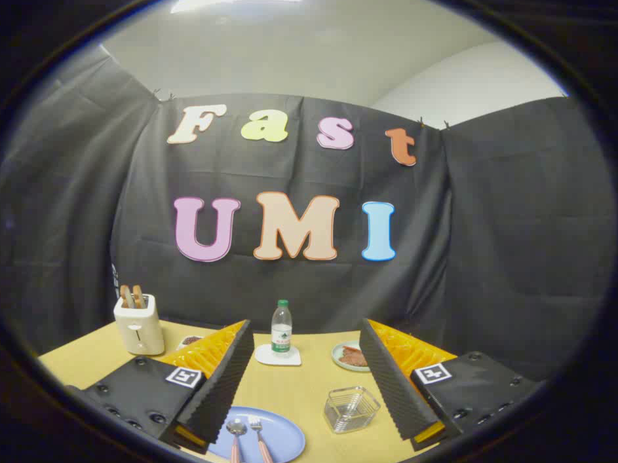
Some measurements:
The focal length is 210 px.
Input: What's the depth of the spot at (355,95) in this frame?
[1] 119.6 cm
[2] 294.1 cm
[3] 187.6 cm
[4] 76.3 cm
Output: 3
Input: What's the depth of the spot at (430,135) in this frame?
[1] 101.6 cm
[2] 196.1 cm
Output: 1
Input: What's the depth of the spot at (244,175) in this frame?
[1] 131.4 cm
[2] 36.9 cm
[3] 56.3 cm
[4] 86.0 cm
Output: 4
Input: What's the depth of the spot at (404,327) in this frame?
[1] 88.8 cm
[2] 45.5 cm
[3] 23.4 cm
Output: 1
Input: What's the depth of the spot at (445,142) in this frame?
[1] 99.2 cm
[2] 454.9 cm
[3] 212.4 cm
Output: 1
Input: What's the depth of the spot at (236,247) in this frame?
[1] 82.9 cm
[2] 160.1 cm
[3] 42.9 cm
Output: 1
